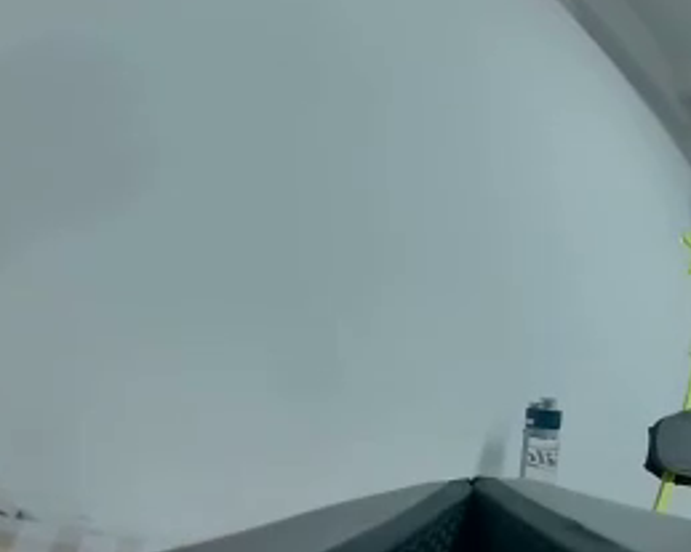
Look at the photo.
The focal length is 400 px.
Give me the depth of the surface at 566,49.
43 in

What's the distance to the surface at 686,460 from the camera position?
4 in

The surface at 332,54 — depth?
28 in

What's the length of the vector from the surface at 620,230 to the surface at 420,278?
33 in

